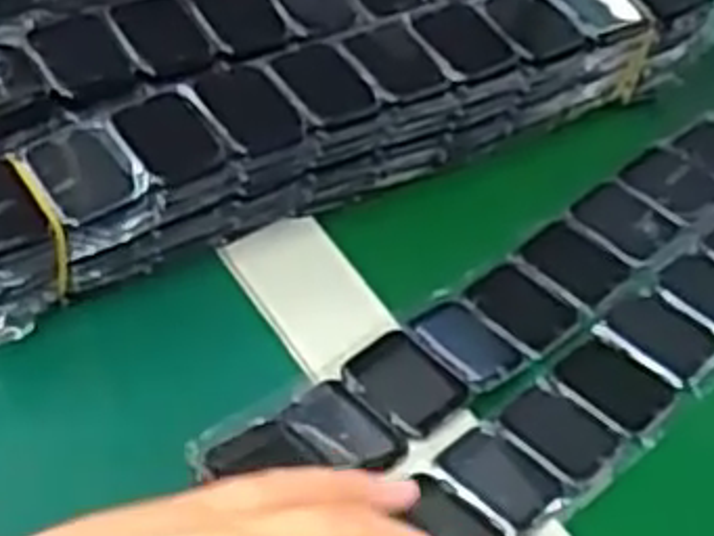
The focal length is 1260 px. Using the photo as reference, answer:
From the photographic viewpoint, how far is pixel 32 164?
43.2 cm

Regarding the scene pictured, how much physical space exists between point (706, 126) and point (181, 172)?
0.249 m

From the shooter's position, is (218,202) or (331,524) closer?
(331,524)

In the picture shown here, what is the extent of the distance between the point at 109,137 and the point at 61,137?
0.66 inches

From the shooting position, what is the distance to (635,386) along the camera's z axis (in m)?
0.466

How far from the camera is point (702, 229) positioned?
0.527 meters

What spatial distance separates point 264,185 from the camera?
0.459 metres

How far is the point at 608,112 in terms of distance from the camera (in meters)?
0.567

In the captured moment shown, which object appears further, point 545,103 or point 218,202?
point 545,103

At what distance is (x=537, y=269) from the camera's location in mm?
499

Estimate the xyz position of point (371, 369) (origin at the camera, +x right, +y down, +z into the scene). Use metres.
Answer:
(0.005, 0.036, 0.443)

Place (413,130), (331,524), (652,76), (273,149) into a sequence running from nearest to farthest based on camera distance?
(331,524) < (273,149) < (413,130) < (652,76)

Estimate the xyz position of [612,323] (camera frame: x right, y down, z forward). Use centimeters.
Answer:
(9.3, 2.1, 48.7)

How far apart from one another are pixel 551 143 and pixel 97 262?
8.20 inches

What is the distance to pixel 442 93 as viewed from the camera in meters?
0.488

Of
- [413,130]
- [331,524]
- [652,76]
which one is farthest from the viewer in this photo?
[652,76]

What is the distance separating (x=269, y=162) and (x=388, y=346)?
7.7 cm

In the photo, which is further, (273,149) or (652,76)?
(652,76)

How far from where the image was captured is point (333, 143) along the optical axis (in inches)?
18.41

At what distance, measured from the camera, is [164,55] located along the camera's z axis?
47.5 centimetres

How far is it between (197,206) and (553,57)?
6.26 inches

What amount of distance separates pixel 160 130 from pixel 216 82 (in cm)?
3.2

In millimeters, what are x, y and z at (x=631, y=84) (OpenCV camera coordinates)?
(112, -75, 559)
